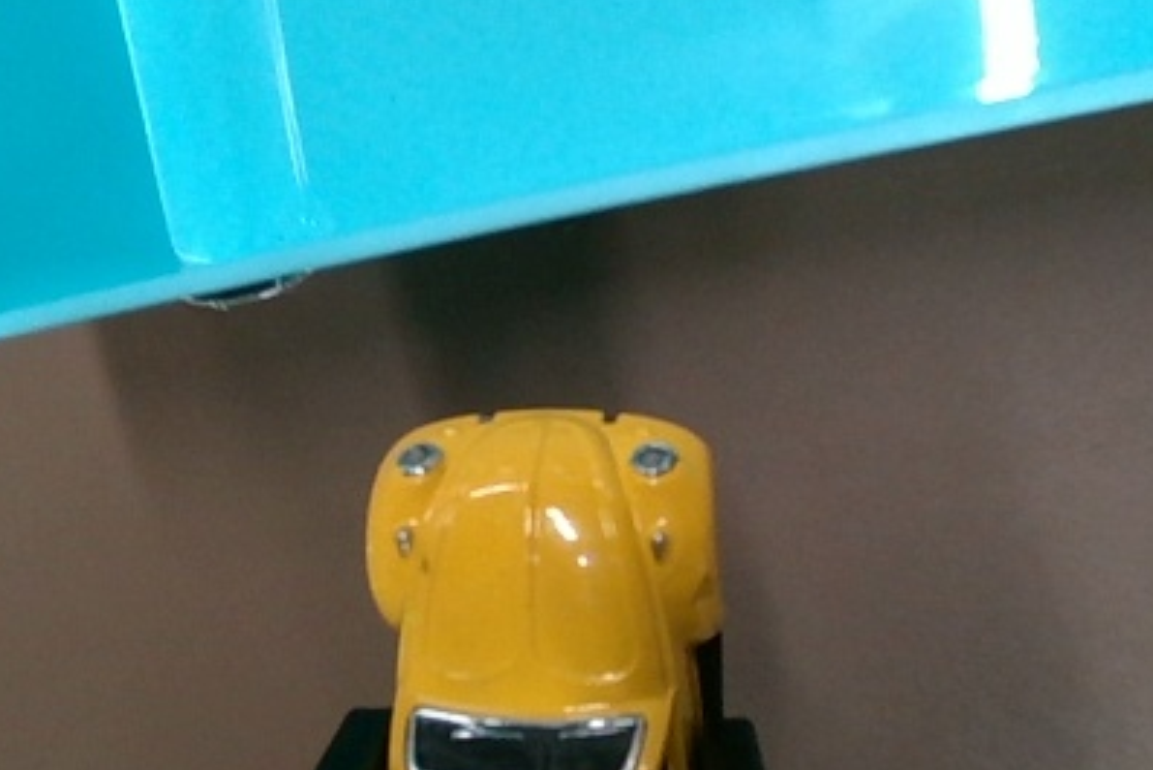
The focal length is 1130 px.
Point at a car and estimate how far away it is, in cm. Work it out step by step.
Position in the image: (541, 756)
Endpoints: (390, 757), (702, 735)
Size in pixels = sqrt((702 - 390)^2 + (757 - 735)^2) = 313 px
Physical size ≈ 4.0 cm
Distance = focal length * physical size / size in pixels = 1130 * 4.0 / 313 = 14.4 cm
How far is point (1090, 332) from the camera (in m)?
0.240
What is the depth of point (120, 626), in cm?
30.6
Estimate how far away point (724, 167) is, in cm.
15.5
